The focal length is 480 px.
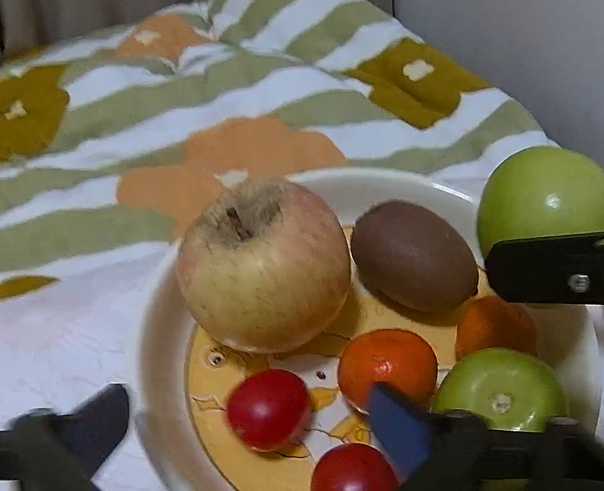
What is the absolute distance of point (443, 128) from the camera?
2.124 feet

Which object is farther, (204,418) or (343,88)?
(343,88)

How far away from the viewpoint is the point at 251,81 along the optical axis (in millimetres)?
703

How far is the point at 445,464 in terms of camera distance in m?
0.081

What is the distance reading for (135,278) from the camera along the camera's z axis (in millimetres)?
261

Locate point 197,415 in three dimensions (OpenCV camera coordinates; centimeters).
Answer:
(-4.4, 7.2, 19.1)

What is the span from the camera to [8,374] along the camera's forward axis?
209 millimetres

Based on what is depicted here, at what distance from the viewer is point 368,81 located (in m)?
0.758

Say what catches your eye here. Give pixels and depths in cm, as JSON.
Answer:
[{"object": "plate", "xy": [155, 325], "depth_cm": 19.8}]

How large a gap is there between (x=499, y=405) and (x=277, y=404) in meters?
0.081

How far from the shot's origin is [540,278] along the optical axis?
0.113 m

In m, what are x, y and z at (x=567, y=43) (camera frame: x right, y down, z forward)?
(0.501, -0.381, 0.737)

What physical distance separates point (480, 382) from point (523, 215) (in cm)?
5.8

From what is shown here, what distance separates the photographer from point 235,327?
0.595 ft

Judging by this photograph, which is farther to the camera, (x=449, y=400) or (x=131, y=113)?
(x=131, y=113)

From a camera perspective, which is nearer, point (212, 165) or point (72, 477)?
point (72, 477)

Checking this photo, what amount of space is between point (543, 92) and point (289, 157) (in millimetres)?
601

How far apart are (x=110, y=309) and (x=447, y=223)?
0.179 metres
